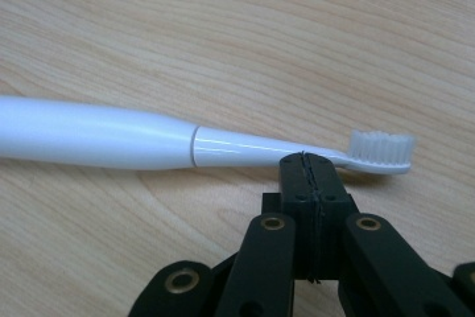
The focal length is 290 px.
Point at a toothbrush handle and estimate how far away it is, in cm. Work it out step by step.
Pixel: (53, 131)
Opposite edges: (93, 165), (99, 106)
Apparent size = √((99 - 93)² + (165 - 106)²) = 59 px
True size ≈ 2.4 cm
Distance = focal length × true size / apparent size = 290 × 2.4 / 59 = 11.8 cm
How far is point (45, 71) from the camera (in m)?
0.14
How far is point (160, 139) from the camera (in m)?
0.11
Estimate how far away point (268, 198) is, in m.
0.09
